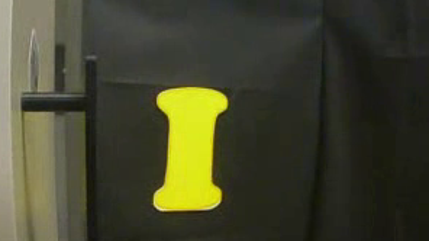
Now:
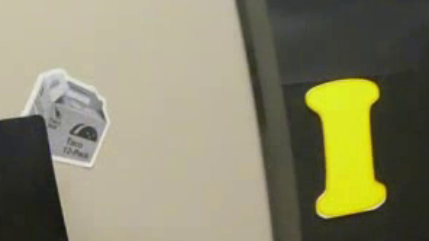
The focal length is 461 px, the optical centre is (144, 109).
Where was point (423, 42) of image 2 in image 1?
[281, 65]
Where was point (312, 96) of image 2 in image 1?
[163, 99]
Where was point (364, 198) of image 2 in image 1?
[200, 198]
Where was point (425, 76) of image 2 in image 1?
[275, 96]
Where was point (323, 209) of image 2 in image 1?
[160, 203]
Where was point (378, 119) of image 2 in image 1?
[223, 129]
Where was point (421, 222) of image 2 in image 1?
[258, 227]
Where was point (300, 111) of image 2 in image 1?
[149, 110]
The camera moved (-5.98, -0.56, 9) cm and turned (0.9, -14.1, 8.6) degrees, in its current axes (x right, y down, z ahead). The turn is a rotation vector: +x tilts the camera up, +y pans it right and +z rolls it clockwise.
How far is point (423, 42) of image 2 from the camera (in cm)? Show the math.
In image 1: (281, 65)
Lens distortion: too large to triangulate
Depth by eye ≈ 90.9 cm
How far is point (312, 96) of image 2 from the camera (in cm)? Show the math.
In image 1: (163, 99)
Lens distortion: too large to triangulate
Depth by eye ≈ 92.7 cm
